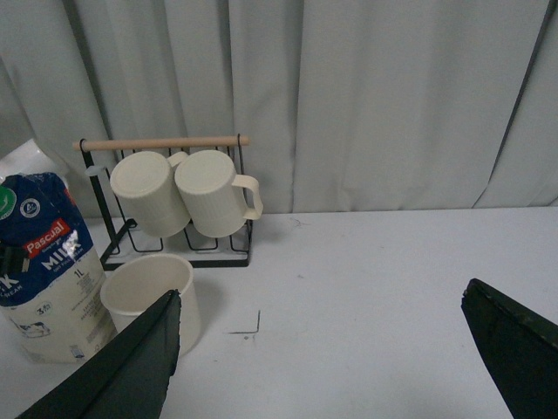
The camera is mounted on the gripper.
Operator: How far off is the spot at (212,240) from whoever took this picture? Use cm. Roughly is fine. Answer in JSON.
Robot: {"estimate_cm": 55}
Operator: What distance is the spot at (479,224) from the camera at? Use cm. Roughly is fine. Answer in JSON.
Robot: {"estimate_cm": 60}
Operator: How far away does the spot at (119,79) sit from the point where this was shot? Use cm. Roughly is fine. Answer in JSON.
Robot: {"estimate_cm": 50}
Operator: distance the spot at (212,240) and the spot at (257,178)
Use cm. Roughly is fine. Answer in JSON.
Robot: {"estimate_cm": 13}
